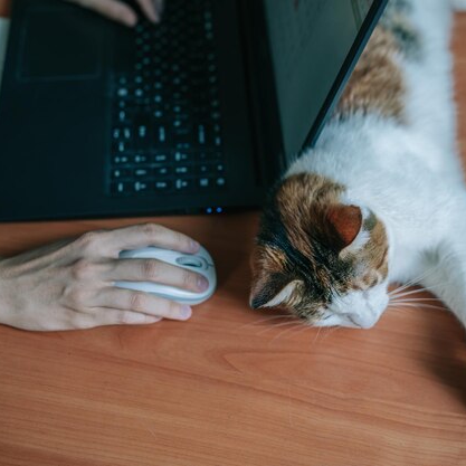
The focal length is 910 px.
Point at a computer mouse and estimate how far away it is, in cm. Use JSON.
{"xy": [178, 260], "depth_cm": 74.0}
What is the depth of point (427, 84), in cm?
88.7
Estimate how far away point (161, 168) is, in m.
0.78
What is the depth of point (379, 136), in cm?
83.4
